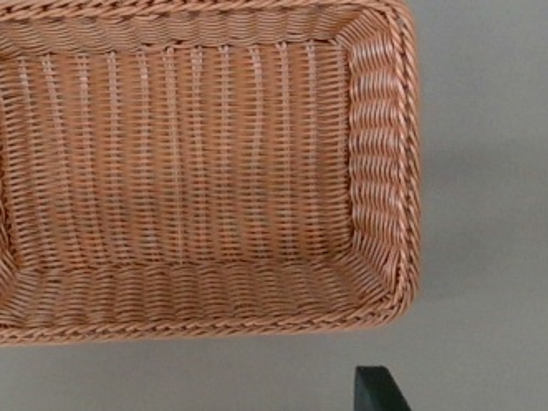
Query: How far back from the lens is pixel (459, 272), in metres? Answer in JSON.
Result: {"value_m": 0.546}
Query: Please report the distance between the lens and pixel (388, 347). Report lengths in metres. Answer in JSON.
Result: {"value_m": 0.554}
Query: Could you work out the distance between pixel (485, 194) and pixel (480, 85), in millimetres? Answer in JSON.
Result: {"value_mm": 87}
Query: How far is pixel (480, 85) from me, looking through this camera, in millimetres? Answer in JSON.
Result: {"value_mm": 511}
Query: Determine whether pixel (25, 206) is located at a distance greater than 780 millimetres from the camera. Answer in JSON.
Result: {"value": false}
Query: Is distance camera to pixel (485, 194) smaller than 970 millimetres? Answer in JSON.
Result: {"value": true}
